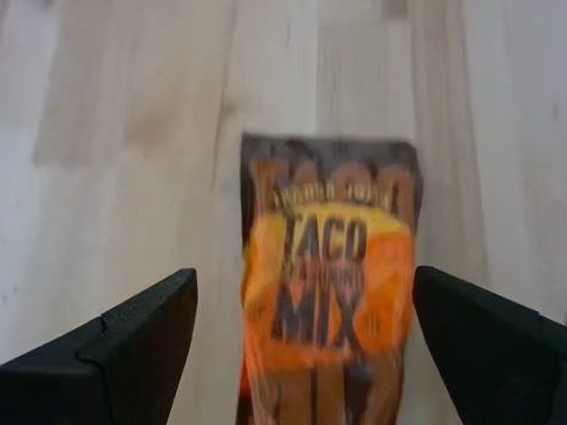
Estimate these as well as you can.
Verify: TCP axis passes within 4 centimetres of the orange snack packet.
Yes.

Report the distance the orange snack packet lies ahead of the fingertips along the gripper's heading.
5.8 centimetres.

